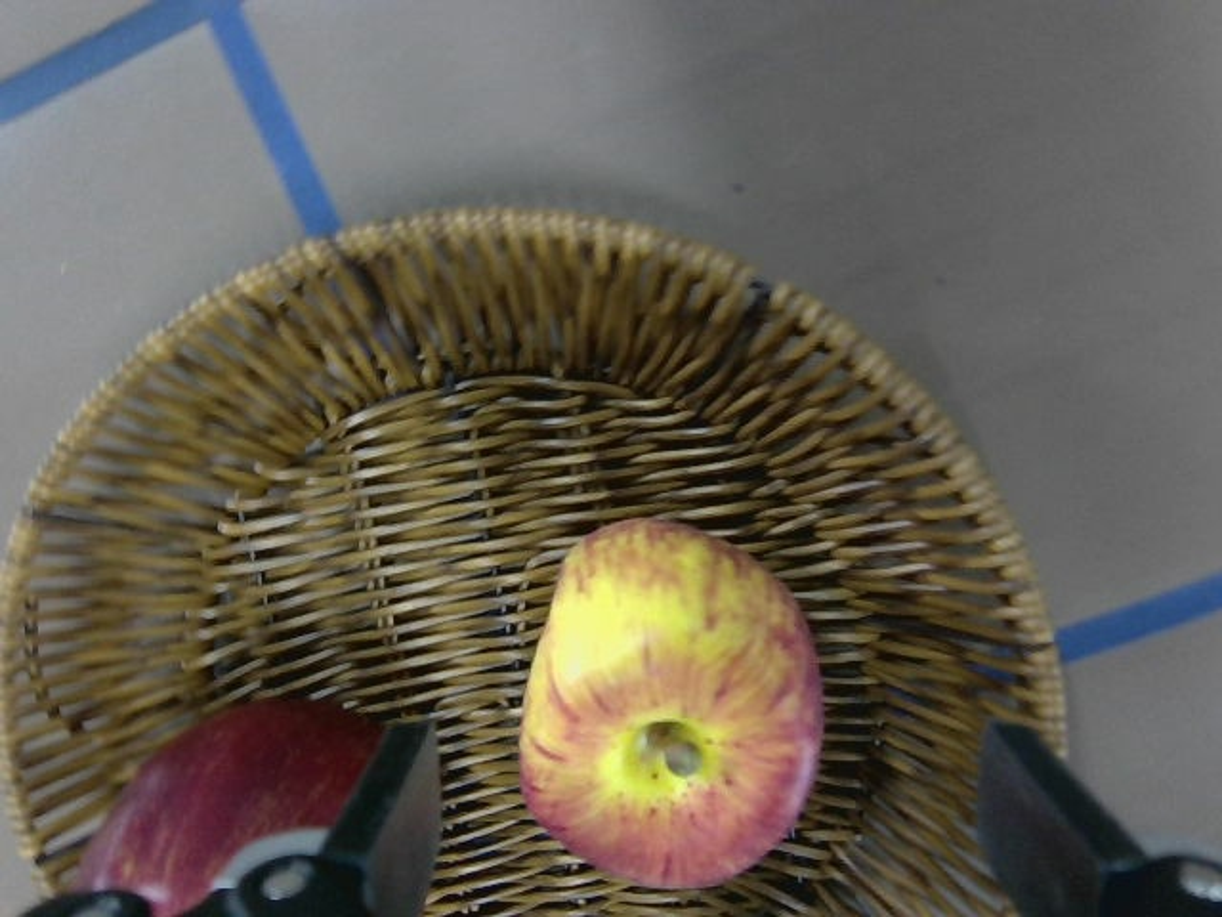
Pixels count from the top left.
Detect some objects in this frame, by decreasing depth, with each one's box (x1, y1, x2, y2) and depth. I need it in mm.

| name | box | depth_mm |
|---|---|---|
| brown wicker basket | [0, 210, 1064, 917] | 230 |
| dark red apple | [74, 699, 382, 917] | 185 |
| red yellow apple | [519, 520, 823, 888] | 172 |

